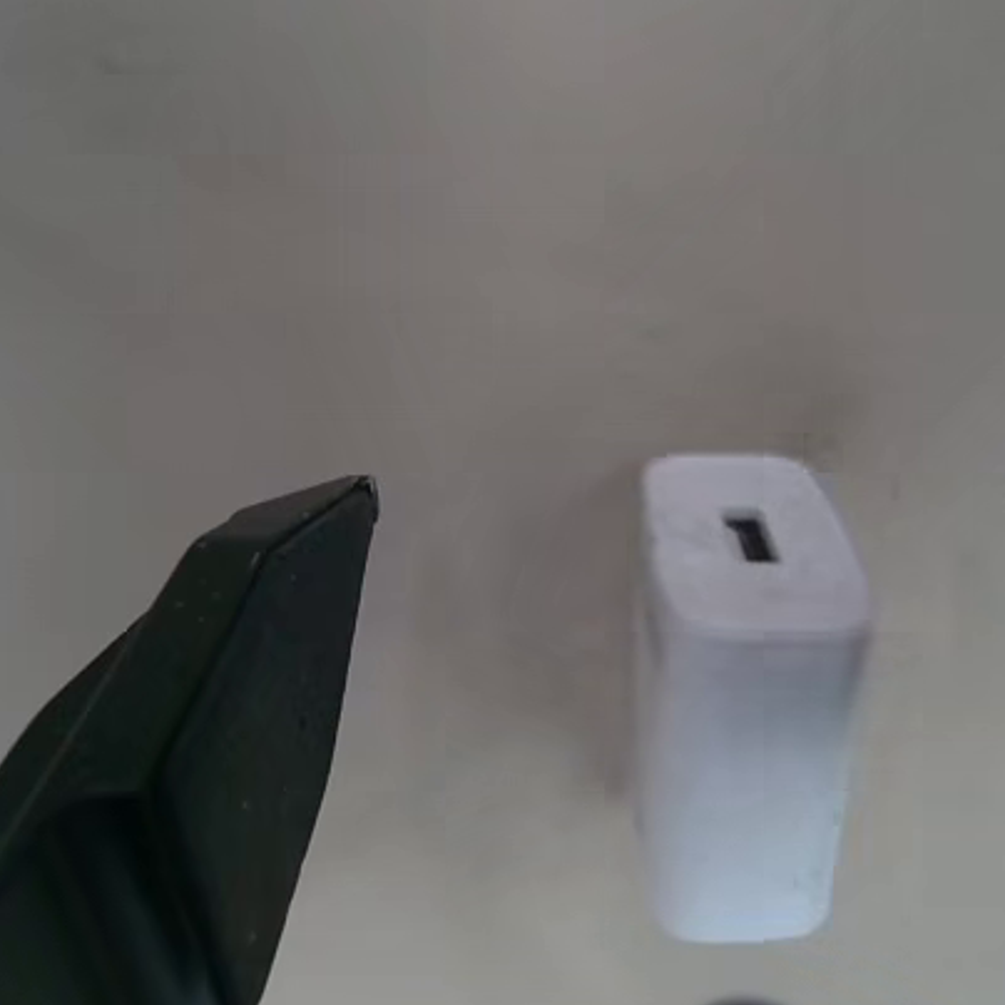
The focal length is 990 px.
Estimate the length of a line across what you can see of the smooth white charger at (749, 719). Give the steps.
Actual span ≈ 5.6 cm
Endpoints: (741, 942), (760, 455)
Span in pixels = √((760 − 741)² + (942 − 455)²) = 487 px
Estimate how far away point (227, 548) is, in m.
0.074
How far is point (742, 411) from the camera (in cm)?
12.1
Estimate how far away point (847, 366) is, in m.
0.120
